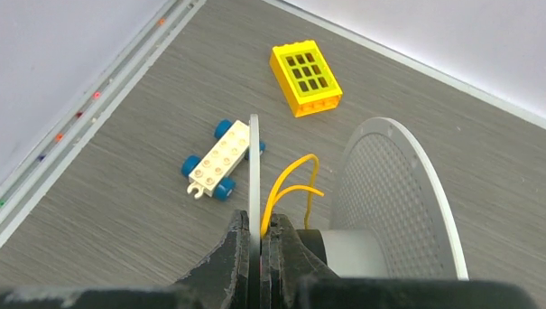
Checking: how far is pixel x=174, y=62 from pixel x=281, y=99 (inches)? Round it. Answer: 6 inches
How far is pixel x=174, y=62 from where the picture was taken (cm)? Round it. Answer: 55 centimeters
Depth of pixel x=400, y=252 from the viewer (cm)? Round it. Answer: 16 centimeters
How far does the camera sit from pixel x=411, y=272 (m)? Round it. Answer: 0.15 meters
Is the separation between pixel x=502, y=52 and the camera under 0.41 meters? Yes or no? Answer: No
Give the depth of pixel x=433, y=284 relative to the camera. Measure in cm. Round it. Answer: 3 centimeters
